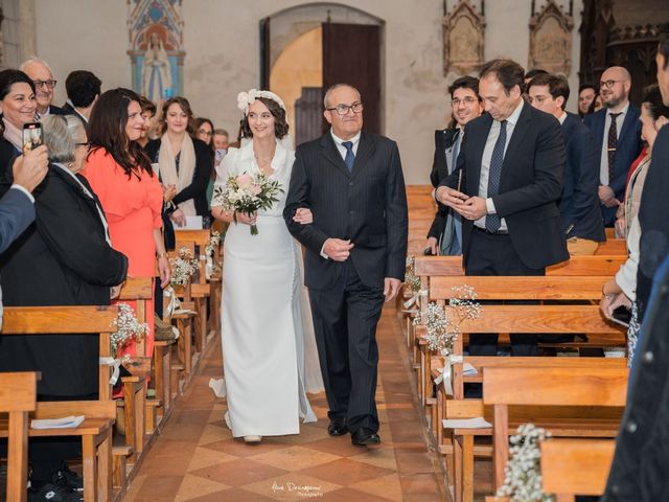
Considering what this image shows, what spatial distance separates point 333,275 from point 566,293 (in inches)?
52.7

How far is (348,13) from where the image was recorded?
52.5 ft

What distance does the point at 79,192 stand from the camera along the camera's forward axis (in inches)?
173

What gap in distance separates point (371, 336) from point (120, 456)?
1611 mm

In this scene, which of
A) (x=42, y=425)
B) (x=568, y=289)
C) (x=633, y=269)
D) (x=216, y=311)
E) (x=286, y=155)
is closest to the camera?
(x=633, y=269)

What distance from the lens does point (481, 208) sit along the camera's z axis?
509cm

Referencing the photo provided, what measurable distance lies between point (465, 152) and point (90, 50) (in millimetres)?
11103

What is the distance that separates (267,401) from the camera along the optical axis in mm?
5777

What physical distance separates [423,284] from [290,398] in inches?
41.4

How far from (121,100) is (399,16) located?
10.6 meters

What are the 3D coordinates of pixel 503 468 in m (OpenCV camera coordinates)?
(0.54, 0.69, 3.17)

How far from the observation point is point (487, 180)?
532 cm

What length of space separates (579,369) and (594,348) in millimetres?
3528

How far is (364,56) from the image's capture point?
51.2ft

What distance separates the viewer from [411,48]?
611 inches

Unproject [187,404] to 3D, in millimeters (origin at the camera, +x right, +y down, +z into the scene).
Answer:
(-993, 1035, 6684)

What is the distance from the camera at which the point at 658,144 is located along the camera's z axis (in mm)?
2957

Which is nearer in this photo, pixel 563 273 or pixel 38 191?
pixel 38 191

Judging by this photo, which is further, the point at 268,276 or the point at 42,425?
the point at 268,276

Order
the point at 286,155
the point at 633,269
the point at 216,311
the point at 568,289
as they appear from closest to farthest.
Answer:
1. the point at 633,269
2. the point at 568,289
3. the point at 286,155
4. the point at 216,311

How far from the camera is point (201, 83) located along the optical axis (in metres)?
15.4

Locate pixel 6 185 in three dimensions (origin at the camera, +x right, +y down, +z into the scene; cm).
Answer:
(-147, -29, 444)
